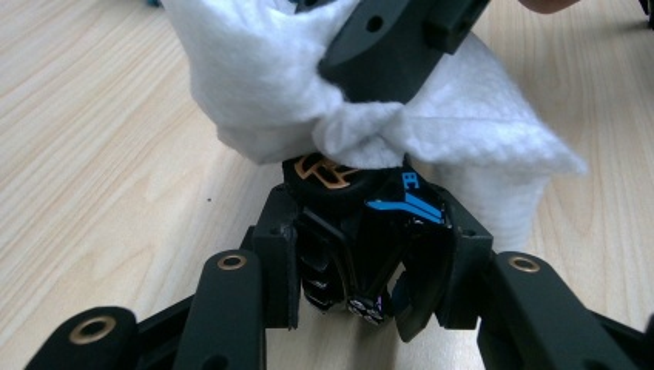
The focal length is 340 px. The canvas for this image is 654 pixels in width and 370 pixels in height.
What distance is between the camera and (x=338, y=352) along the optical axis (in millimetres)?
112

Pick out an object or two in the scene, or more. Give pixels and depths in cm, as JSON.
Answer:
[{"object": "wipe", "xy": [478, 147], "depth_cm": 6.8}]

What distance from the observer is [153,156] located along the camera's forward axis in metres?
0.16

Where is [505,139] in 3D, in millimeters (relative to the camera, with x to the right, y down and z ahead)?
(36, -9, 68)

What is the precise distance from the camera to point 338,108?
0.06 meters

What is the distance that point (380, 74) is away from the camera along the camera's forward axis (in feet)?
0.20

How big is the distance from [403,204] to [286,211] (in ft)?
0.09

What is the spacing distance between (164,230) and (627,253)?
0.19m

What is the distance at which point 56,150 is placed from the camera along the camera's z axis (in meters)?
0.16

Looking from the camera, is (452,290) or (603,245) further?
(603,245)

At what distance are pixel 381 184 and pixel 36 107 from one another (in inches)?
8.17

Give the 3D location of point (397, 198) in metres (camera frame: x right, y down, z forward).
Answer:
(0.015, 0.003, 0.073)

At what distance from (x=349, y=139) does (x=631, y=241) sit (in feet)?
0.47

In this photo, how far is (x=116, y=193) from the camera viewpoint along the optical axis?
0.490 feet

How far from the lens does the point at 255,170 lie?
0.16 meters

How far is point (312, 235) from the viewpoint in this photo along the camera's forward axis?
77 millimetres

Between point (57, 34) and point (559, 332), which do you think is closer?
point (559, 332)

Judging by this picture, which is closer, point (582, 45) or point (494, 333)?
point (494, 333)
